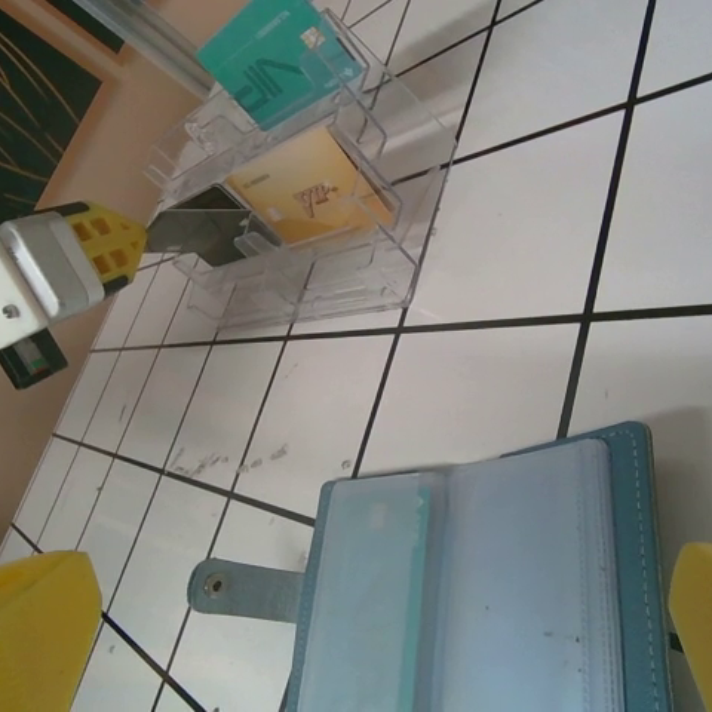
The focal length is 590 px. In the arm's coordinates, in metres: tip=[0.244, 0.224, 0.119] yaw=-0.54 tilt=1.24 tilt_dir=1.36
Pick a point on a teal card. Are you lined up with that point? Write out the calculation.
Teal card: pixel (276, 58)
Going straight down, the gripper lands at: (632, 654)
Gap right in the image ≈ -0.064 m
Gap up in the image ≈ 0.265 m
Image right, in the arm's axes = (cos(yaw), sin(yaw)) = (cos(-0.54), sin(-0.54)) = (0.858, -0.514)
Image up, in the arm's axes = (-sin(yaw), cos(yaw)) = (0.514, 0.858)
Move = gap right * image right + gap up * image up = -0.064 * (0.858, -0.514) + 0.265 * (0.514, 0.858) = (0.081, 0.260) m
Target = tip + move = (0.244, 0.224) + (0.081, 0.260) = (0.325, 0.484) m
Length of the move = sqrt(0.081^2 + 0.260^2) = 0.272 m
Lined up (within 0.02 m)? 0.272 >= 0.02, so no
